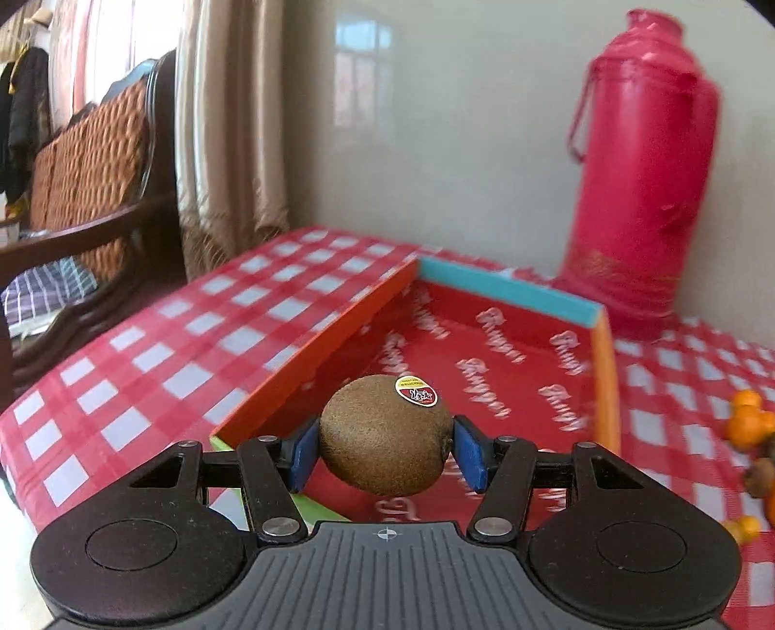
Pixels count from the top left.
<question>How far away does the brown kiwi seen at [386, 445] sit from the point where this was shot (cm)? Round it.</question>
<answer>12 cm.</answer>
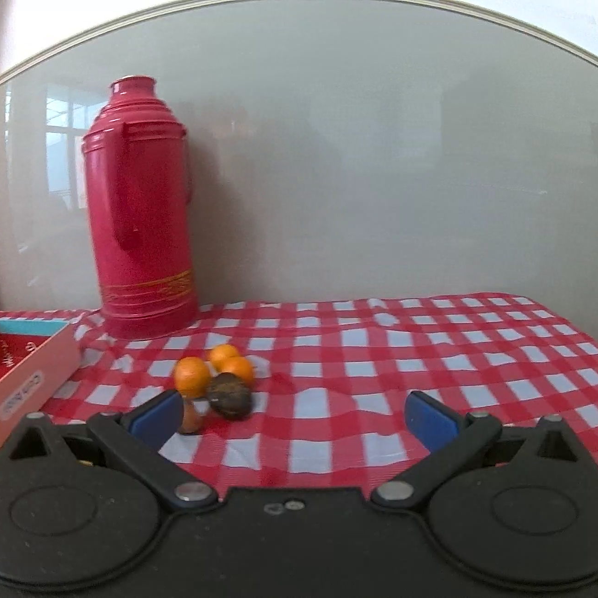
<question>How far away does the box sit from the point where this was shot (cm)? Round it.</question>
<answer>26 cm.</answer>
